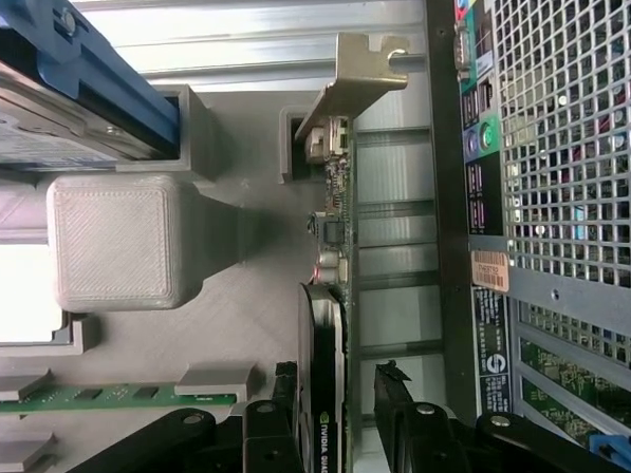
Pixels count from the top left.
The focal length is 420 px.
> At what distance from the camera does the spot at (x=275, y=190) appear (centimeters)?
Around 22.5 centimeters.
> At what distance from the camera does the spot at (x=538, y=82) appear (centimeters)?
Around 14.6 centimeters.
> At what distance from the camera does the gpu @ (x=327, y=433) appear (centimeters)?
Around 15.1 centimeters.
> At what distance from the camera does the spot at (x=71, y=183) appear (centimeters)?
Around 8.4 centimeters.
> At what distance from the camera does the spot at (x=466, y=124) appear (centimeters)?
Around 20.8 centimeters.
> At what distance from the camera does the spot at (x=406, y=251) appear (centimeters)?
Around 23.2 centimeters.
